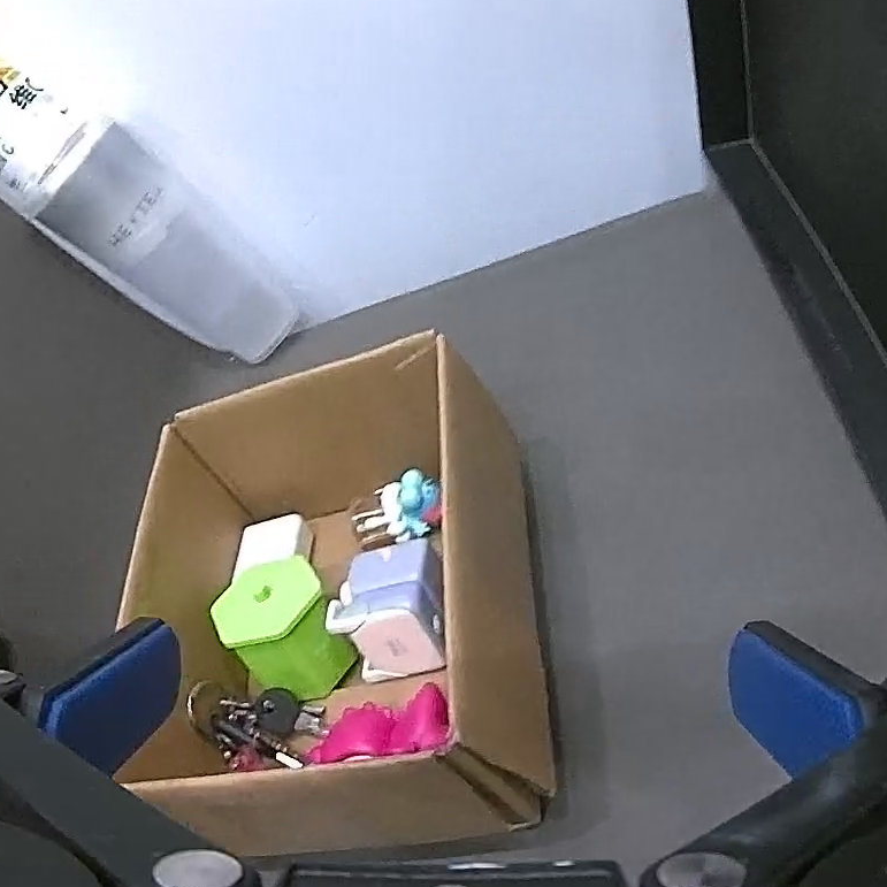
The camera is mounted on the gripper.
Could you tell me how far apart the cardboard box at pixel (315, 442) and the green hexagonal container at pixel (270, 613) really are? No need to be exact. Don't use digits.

ninety-four millimetres

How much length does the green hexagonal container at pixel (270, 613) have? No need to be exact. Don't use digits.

sixty-nine millimetres

